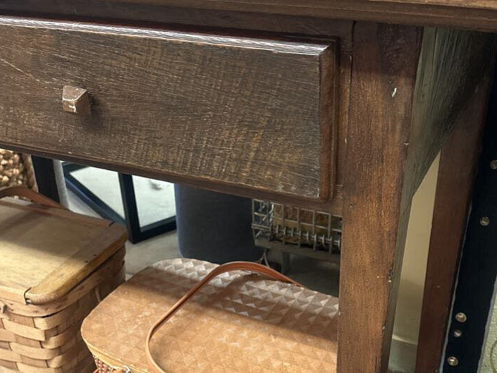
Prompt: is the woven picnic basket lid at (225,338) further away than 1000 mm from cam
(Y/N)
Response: Y

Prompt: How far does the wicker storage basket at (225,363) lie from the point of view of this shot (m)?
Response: 1.380 m

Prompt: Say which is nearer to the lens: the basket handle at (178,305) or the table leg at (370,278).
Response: the table leg

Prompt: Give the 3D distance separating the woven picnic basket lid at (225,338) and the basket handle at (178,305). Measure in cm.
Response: 8.9 cm

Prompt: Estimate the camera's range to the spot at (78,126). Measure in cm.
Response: 113.7 cm

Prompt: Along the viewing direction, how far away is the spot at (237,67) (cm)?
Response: 103.5 cm

